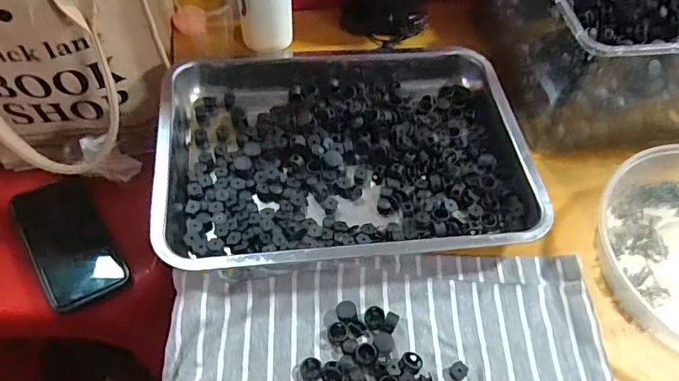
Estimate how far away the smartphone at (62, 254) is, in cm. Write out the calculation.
Edge pixels: (45, 185), (95, 302)
True size parallel to the image plane ≈ 13.9 cm
Size in pixels = √((95 - 45)² + (302 - 185)²) = 127 px
Focal length ≈ 480 px
Distance = focal length × true size / size in pixels = 480 × 13.9 / 127 = 52.5 cm
